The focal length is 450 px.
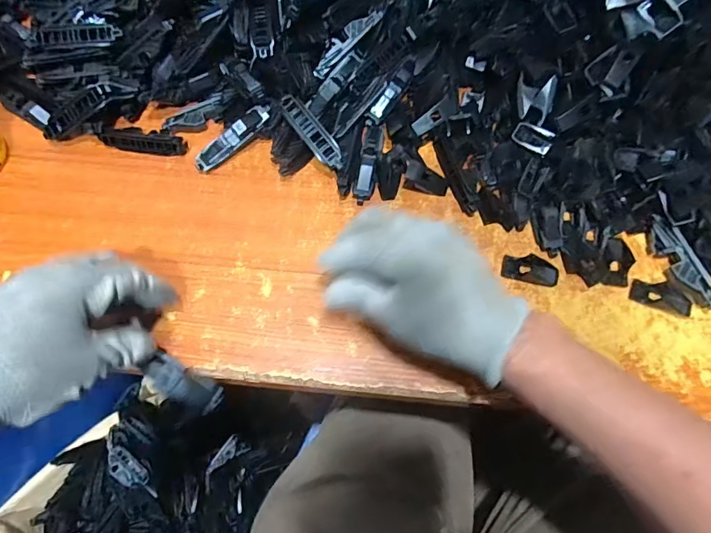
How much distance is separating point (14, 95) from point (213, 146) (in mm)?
214

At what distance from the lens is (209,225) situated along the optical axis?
0.378m

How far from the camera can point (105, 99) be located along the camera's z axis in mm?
379

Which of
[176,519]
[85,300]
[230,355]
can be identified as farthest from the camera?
[176,519]

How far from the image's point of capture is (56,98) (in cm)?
38.8

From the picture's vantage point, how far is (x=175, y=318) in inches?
13.44

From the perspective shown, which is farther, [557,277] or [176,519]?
[176,519]

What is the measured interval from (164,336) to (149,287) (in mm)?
57

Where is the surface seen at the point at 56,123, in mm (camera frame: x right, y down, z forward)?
(-275, -131, 391)

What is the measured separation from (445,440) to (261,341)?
8.28 inches

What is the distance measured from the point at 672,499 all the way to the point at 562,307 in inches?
5.70

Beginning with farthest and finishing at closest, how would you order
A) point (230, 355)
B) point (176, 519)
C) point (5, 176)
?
point (176, 519)
point (5, 176)
point (230, 355)

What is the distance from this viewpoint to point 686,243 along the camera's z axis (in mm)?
363

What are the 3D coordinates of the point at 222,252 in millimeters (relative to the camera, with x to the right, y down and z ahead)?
(-113, -12, 368)

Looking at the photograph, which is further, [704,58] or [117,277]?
[704,58]

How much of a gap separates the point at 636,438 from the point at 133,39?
1.601 ft

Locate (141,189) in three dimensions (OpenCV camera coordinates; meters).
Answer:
(-0.193, -0.069, 0.388)

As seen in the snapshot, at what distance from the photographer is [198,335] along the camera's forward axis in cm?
33.7

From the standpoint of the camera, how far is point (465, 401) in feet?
1.071

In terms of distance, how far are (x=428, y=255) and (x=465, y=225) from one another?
0.129 meters

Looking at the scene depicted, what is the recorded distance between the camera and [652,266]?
37.3cm

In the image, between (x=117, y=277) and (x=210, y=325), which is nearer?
(x=117, y=277)

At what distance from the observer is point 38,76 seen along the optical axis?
38.9 centimetres
